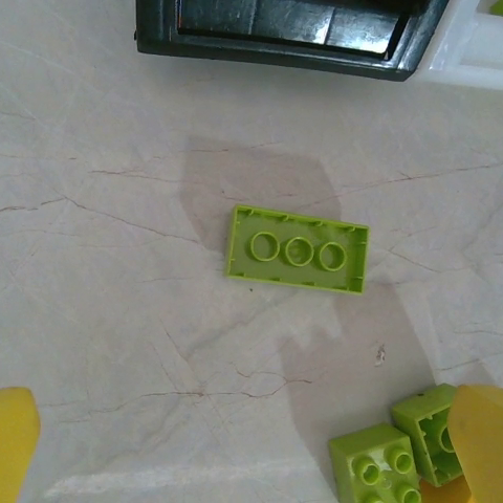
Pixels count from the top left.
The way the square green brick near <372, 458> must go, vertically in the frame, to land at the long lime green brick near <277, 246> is up.
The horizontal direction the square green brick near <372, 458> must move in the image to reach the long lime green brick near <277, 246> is left.
